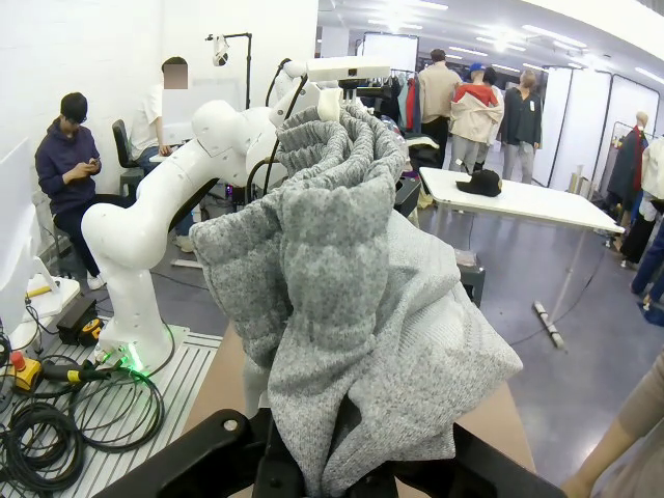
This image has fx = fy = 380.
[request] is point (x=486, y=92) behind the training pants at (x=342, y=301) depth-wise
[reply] yes
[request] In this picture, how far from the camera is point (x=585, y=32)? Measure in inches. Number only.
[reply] 125.4
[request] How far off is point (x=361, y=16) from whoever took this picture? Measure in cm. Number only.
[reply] 513.8
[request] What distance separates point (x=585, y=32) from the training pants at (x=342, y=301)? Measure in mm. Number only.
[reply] 5151
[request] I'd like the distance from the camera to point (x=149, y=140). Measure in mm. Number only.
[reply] 2471
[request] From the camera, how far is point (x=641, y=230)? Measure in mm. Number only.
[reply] 2788
